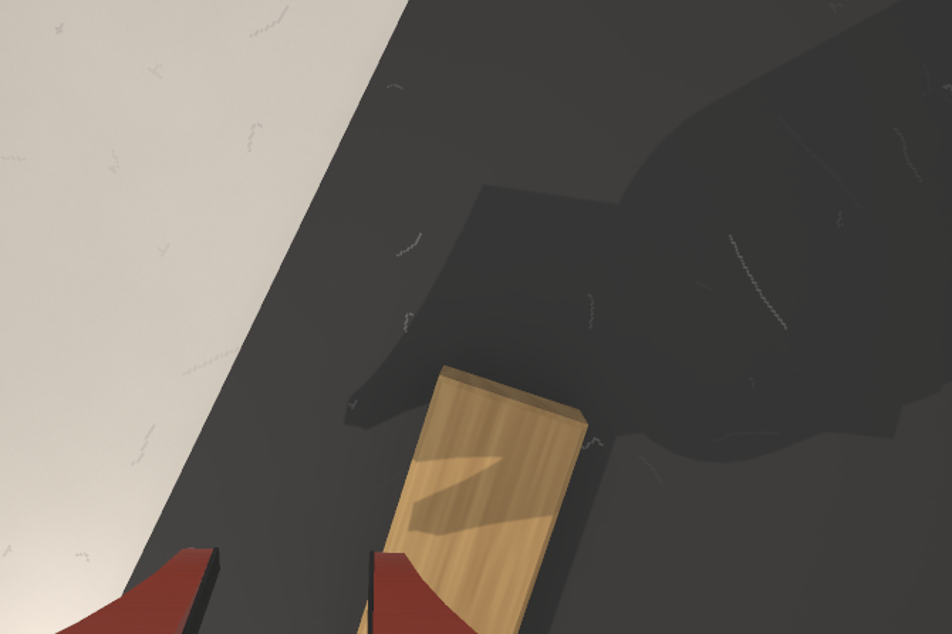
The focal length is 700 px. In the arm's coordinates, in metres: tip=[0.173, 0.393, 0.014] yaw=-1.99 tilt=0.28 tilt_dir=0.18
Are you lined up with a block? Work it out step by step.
Block: pixel (485, 496)
Spot straight below the gripper: (327, 510)
Error right in the image ≈ 0.031 m
Error up in the image ≈ 0.011 m
Image right, in the arm's axes = (cos(yaw), sin(yaw)) = (cos(-1.99), sin(-1.99)) = (-0.407, -0.913)
Image up, in the arm's axes = (-sin(yaw), cos(yaw)) = (0.913, -0.407)
Move = error right × image right + error up × image up = 0.031 × (-0.407, -0.913) + 0.011 × (0.913, -0.407) = (-0.003, -0.033) m
New position = tip + move = (0.173, 0.393) + (-0.003, -0.033) = (0.170, 0.360) m
Distance to move = √((-0.003)² + (-0.033)²) = 0.033 m
Lined up (within 0.02 m)? 0.033 ≥ 0.02, so no
